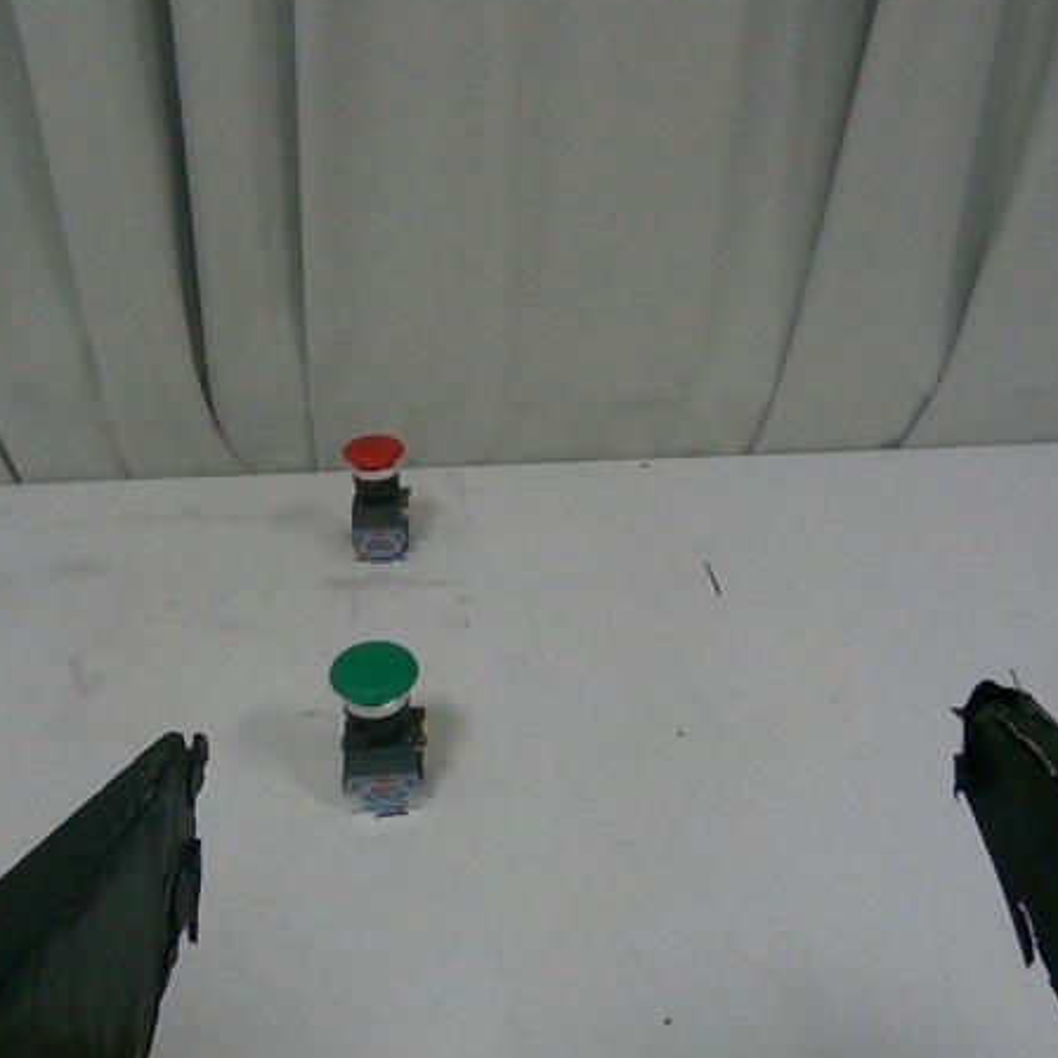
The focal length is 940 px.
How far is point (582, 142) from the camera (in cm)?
57.1
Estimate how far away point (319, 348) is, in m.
0.640
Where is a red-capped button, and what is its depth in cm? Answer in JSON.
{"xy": [374, 454], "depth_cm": 57.6}
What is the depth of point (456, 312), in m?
0.631
